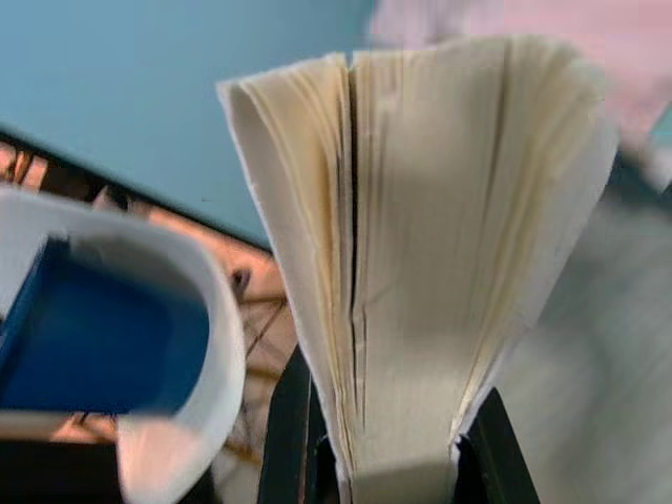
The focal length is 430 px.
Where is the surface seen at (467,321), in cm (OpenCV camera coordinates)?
(2.0, 1.1, 6.3)

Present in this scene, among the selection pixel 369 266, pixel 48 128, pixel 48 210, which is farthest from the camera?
pixel 48 210

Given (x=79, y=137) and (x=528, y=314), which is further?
(x=79, y=137)

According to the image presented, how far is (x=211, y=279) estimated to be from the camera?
77.0 centimetres

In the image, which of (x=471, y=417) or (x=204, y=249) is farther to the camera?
(x=204, y=249)

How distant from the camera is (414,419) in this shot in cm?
6.7

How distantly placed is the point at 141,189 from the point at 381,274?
2.022ft

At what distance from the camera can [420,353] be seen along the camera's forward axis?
0.064 metres

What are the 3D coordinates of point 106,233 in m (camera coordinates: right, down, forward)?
(-0.426, -0.024, 0.794)

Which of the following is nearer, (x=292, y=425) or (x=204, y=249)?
(x=292, y=425)

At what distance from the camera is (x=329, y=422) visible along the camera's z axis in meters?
0.067

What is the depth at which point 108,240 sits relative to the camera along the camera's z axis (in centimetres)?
79.4

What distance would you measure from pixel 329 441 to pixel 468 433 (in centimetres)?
2.3

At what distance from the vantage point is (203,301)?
0.808 meters

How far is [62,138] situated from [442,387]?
0.586 metres

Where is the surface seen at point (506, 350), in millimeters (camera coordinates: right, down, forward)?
(26, 16, 64)

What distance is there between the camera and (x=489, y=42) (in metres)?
0.053

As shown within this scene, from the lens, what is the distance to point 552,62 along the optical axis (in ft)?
0.175

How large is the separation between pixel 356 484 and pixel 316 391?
0.017 m

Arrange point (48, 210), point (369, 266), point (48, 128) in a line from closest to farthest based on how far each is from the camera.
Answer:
point (369, 266) < point (48, 128) < point (48, 210)

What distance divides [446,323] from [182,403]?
77.5cm

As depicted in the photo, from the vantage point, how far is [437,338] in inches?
2.50
